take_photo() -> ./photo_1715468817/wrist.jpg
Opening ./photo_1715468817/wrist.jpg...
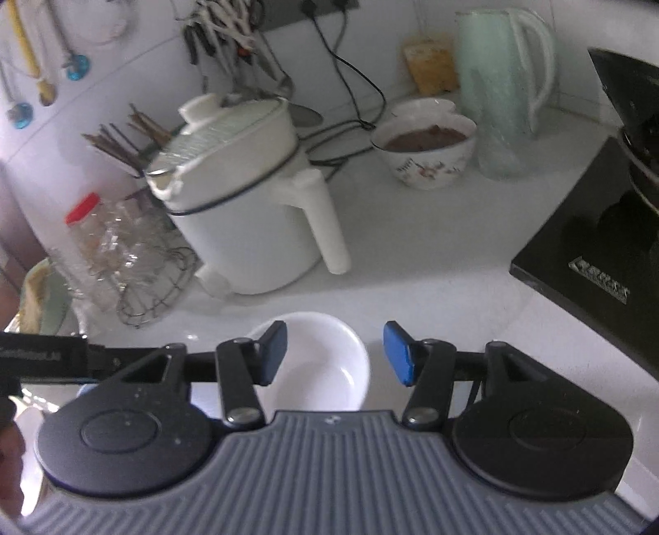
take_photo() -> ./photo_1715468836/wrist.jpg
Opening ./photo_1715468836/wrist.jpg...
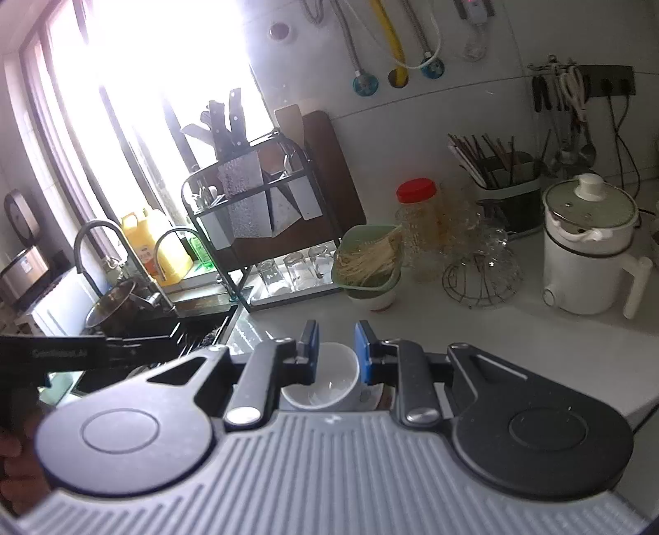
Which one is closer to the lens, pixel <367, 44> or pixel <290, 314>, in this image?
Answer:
Pixel <367, 44>.
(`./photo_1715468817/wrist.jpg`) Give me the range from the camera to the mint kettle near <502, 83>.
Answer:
About 0.295 metres.
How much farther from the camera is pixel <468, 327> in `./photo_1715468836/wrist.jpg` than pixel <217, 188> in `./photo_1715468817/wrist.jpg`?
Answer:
0.234 metres.
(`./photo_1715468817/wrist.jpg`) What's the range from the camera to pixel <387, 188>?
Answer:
About 0.438 metres.
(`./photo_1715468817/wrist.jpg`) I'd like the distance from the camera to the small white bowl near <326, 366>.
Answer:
About 0.256 metres.
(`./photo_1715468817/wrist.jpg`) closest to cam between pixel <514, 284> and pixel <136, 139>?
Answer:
Pixel <514, 284>.
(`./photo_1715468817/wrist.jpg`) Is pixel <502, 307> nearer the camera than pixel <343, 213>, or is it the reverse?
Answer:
Pixel <502, 307>.
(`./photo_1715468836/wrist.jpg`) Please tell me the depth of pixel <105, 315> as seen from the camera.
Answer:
About 0.915 metres.
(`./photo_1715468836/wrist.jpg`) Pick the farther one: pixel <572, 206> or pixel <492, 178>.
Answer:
Pixel <492, 178>.
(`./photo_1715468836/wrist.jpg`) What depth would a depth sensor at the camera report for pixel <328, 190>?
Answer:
About 0.665 metres.
